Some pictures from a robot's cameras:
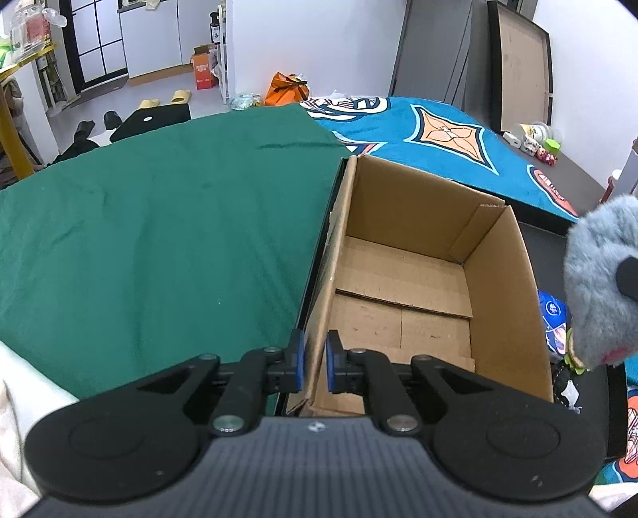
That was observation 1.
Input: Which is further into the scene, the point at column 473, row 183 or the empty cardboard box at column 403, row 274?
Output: the point at column 473, row 183
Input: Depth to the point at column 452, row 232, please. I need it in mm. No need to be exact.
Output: ~246mm
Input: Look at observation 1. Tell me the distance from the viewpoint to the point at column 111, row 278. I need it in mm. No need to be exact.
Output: ~253mm
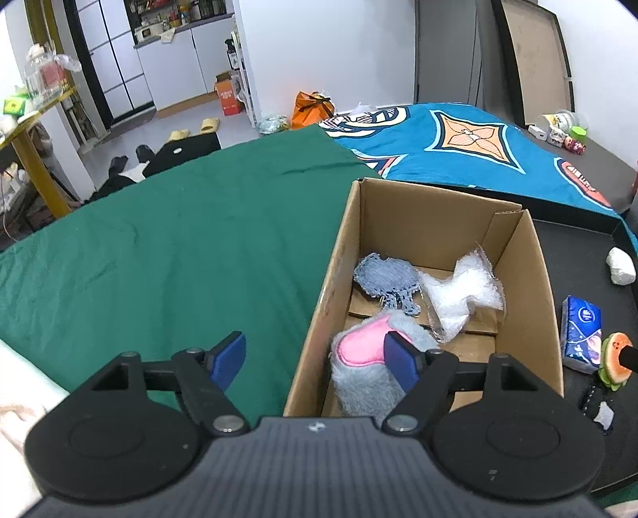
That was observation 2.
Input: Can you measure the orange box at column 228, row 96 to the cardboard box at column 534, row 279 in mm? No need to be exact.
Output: ~1940mm
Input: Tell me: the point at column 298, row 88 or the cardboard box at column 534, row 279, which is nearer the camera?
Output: the cardboard box at column 534, row 279
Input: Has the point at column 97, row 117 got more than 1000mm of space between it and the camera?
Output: yes
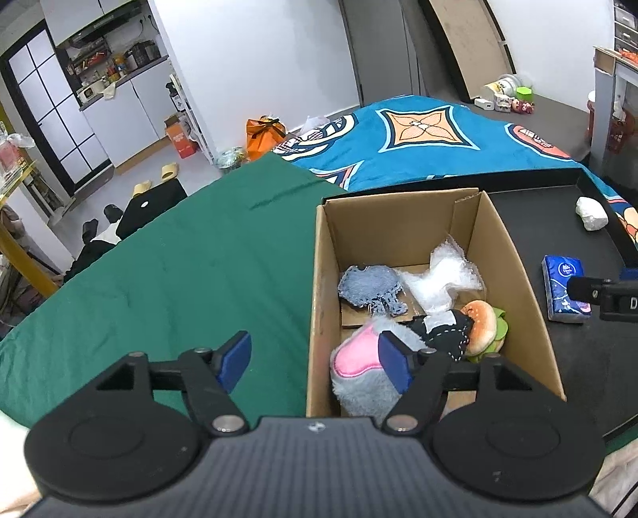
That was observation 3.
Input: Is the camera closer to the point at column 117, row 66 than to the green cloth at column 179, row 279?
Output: no
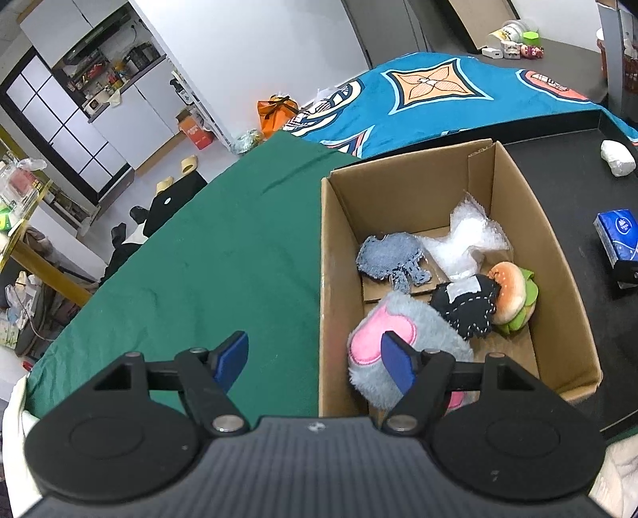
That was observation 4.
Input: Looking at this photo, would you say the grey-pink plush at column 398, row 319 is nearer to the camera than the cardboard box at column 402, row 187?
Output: yes
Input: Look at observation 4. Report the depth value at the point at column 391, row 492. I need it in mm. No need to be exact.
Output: ~39mm
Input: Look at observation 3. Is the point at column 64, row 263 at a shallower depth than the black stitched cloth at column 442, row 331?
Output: no
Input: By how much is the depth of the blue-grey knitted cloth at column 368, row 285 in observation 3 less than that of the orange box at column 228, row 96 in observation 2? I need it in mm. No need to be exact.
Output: 1357mm
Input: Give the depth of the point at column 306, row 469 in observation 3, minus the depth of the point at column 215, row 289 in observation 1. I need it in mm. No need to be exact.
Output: -210mm
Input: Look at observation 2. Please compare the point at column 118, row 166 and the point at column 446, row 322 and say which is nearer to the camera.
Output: the point at column 446, row 322
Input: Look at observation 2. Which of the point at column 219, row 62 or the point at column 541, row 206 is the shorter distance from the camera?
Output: the point at column 541, row 206
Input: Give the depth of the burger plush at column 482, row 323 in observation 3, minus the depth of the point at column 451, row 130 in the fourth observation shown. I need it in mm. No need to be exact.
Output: -150mm
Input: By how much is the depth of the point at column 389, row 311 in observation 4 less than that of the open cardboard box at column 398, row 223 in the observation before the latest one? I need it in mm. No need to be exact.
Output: 85mm
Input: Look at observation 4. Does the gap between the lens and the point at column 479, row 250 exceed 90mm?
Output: yes
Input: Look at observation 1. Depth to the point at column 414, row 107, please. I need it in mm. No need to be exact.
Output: ~528mm
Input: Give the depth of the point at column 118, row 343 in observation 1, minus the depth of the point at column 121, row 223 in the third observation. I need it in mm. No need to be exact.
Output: -745mm
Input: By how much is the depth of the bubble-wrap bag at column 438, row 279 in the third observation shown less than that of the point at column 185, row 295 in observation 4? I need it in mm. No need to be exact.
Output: 151mm
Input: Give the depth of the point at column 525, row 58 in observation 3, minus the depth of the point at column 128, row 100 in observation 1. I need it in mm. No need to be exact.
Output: -968mm
